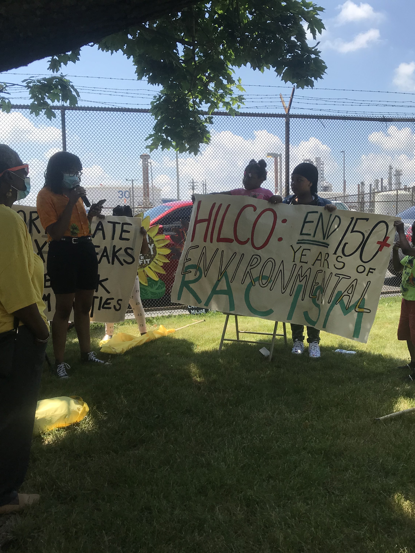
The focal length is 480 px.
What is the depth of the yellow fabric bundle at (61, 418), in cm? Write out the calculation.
Edge pixels: (34, 425), (89, 408)
Real size ~ 38.4 cm
Apparent size = sqrt((89 - 34)**2 + (425 - 408)**2) = 58 px
Depth = focal length * real size / apparent size = 480 * 38.4 / 58 = 317.8 cm
